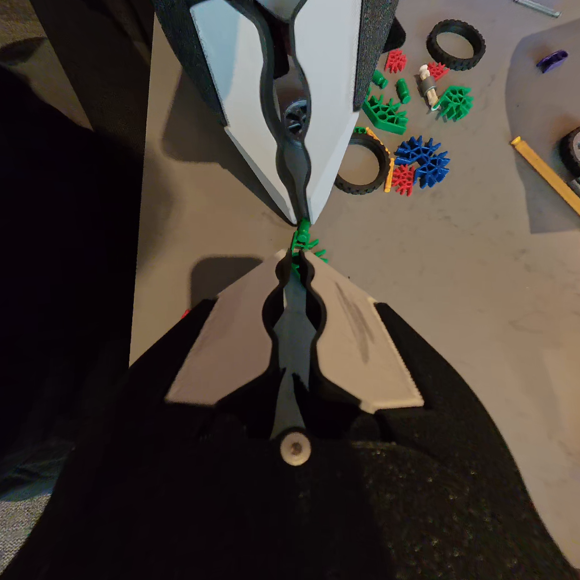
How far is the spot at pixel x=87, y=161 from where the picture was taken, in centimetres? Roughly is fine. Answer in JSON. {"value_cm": 22}
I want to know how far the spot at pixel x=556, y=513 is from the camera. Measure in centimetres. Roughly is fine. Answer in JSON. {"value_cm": 14}
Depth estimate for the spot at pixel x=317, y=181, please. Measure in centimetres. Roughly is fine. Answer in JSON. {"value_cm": 14}
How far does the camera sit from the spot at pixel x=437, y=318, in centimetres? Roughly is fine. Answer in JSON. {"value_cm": 16}
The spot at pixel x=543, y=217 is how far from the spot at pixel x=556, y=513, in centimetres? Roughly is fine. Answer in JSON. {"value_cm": 18}
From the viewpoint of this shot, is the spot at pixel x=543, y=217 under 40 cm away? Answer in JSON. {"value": true}
